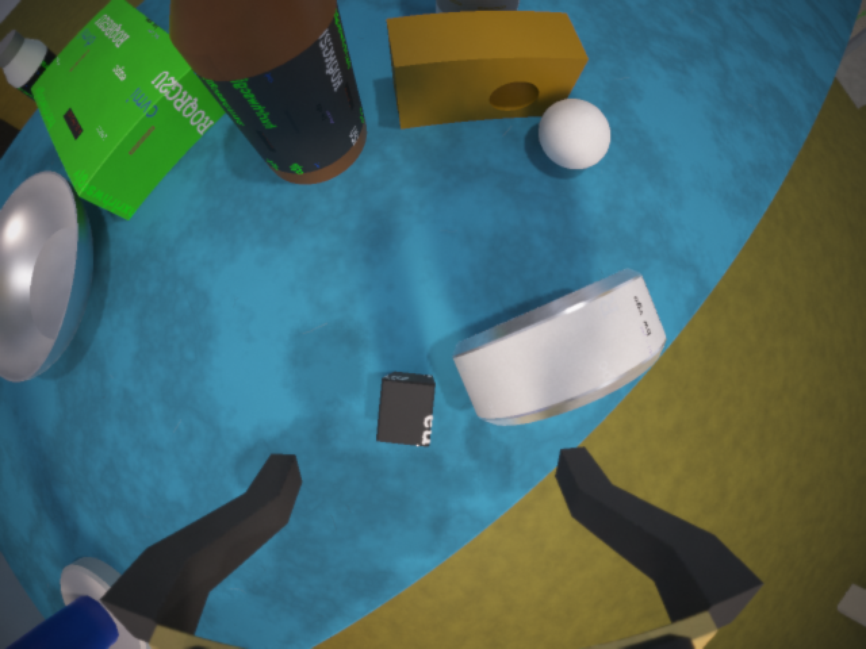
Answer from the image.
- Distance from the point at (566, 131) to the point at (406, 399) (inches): 5.9
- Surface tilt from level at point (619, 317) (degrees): 13
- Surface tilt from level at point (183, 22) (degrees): 61
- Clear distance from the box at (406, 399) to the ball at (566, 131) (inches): 5.1
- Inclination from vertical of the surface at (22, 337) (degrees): 46
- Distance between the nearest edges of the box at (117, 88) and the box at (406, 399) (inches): 7.6
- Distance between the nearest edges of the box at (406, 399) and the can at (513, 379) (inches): 0.4
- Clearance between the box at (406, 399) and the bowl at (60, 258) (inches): 7.3
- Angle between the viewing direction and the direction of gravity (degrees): 5
